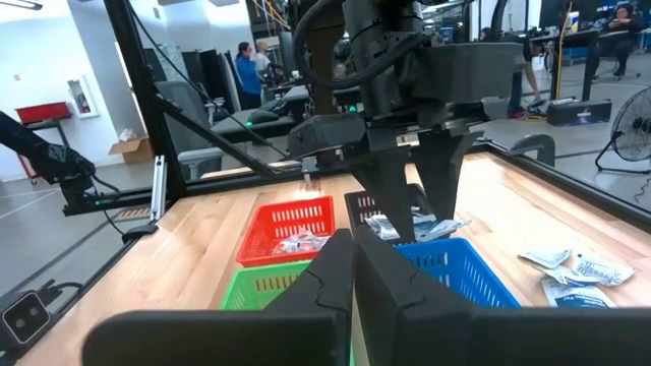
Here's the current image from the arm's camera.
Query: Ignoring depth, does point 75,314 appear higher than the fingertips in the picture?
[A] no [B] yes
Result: A
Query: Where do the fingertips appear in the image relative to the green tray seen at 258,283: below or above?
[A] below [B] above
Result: B
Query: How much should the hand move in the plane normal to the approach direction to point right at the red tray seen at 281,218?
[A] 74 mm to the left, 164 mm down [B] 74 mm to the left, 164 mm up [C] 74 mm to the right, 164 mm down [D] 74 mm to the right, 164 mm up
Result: A
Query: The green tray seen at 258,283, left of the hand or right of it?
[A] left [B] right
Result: A
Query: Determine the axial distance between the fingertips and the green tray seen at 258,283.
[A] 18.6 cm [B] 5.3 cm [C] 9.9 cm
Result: A
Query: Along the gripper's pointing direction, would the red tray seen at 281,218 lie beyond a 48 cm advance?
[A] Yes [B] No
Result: B
